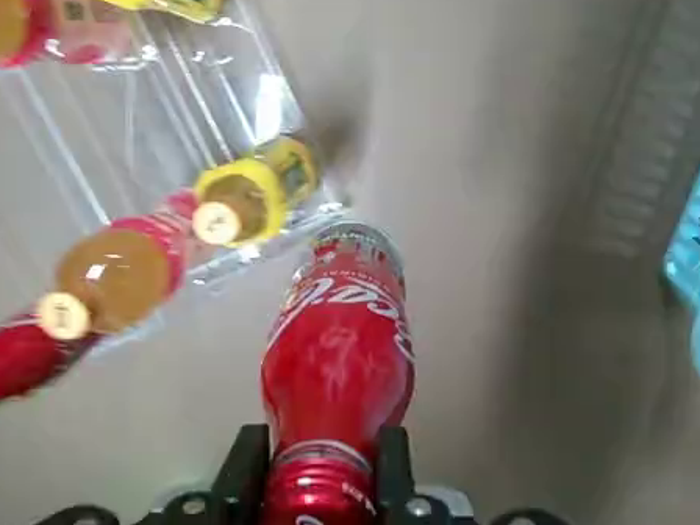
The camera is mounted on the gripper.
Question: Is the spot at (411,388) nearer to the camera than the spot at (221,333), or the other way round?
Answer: The spot at (411,388).

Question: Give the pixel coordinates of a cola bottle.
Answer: (332,369)

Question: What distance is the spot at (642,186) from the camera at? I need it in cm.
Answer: 57 cm.

